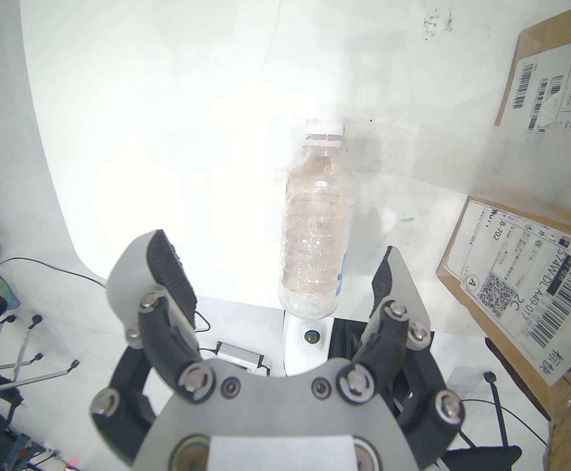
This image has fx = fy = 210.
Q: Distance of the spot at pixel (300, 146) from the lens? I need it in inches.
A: The camera is 8.0 inches from the spot at pixel (300, 146).
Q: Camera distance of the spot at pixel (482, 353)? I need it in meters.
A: Maybe 1.054 meters.
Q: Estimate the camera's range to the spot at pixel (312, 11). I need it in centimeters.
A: 15.8 centimeters from the camera.
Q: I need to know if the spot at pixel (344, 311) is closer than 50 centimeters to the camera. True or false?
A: True
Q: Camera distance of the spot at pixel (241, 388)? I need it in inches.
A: Its depth is about 2.3 inches.
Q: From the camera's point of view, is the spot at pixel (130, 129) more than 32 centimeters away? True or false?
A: False
